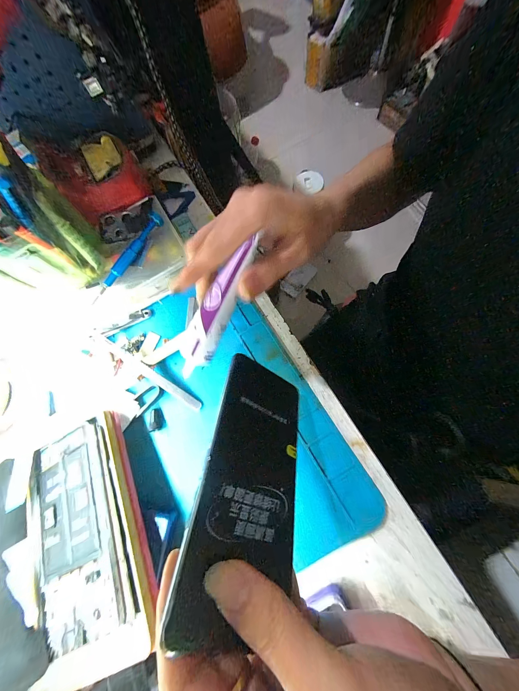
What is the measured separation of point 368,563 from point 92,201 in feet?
1.422

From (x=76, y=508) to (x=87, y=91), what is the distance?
413mm

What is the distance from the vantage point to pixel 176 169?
334 mm

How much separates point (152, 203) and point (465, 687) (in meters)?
0.430

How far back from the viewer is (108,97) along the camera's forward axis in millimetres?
277

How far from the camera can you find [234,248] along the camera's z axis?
7.24 inches

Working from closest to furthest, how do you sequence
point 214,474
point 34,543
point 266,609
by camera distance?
1. point 266,609
2. point 214,474
3. point 34,543

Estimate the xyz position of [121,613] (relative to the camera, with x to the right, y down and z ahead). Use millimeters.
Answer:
(-98, 190, 163)

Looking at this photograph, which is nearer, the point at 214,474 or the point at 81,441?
the point at 214,474

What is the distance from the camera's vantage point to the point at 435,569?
18.4cm

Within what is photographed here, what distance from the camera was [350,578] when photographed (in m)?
0.187

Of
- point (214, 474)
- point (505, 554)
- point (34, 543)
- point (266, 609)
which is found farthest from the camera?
point (505, 554)

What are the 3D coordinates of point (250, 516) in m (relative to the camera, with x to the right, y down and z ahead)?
(-0.006, 0.101, 0.139)

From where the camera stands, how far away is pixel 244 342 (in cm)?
25.3

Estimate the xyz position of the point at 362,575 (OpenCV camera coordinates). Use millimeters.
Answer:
(81, 182, 187)

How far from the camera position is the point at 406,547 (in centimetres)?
18.9

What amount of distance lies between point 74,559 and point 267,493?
6.75 inches

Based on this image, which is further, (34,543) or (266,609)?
(34,543)

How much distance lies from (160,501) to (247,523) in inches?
4.43

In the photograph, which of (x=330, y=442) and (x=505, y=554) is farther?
(x=505, y=554)

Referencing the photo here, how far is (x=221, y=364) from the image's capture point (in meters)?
0.248

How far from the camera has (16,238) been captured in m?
0.193

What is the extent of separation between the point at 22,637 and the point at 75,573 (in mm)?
46
